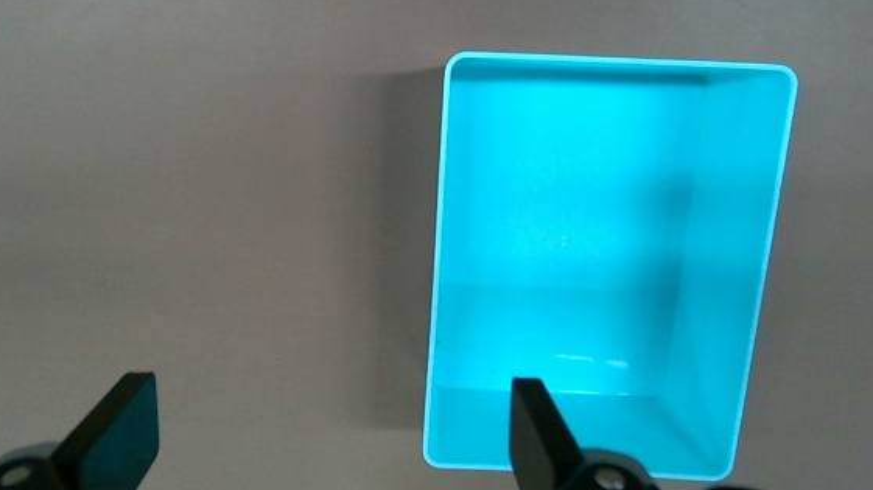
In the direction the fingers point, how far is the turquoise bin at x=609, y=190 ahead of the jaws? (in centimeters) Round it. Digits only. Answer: 36
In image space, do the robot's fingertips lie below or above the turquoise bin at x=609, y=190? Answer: below
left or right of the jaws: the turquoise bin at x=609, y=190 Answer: right
